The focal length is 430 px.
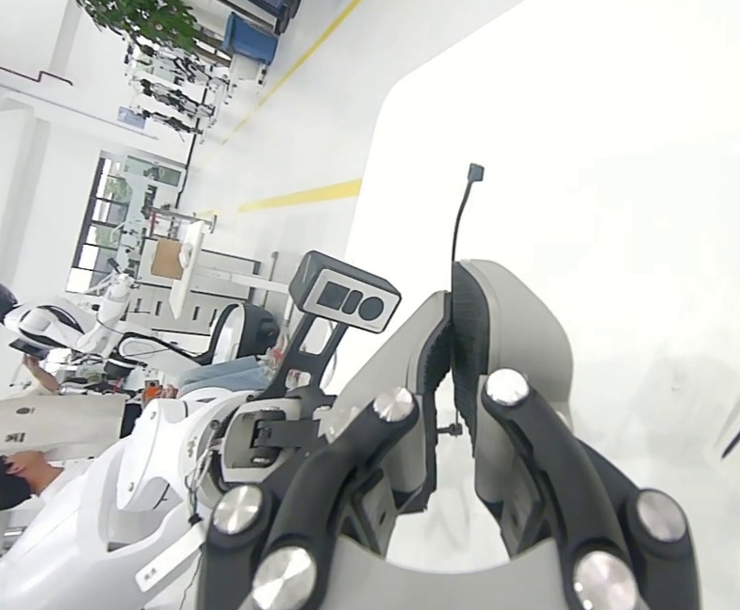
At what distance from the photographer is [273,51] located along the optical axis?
4.859m

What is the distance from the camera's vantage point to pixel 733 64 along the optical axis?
187mm

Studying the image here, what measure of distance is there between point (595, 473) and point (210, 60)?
611.3cm

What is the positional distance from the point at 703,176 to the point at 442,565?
1.041 feet

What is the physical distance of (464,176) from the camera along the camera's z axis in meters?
0.389

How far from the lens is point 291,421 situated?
0.209 metres

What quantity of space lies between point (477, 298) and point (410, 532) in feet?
1.041

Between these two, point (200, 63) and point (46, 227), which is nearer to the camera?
point (200, 63)

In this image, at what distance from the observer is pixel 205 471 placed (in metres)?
0.272

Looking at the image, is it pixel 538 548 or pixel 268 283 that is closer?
pixel 538 548

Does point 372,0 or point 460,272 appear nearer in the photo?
point 460,272

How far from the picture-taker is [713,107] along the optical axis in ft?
0.635

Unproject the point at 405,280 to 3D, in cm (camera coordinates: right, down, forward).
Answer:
(4.3, -2.7, 44.3)

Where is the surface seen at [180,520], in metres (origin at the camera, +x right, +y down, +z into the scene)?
(-0.121, 0.144, 0.319)

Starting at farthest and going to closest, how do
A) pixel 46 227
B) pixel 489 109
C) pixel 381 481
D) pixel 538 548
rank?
1. pixel 46 227
2. pixel 489 109
3. pixel 381 481
4. pixel 538 548

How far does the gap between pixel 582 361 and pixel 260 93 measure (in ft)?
18.672

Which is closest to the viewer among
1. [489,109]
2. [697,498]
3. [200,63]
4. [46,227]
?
[697,498]

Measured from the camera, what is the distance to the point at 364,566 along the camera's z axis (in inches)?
2.52

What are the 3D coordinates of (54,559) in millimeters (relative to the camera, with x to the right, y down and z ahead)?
(-198, 165, 328)

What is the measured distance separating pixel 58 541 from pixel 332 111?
3.133 meters

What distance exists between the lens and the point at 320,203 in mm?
2895

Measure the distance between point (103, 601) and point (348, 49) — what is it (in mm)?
3380

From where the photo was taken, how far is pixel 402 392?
0.293ft
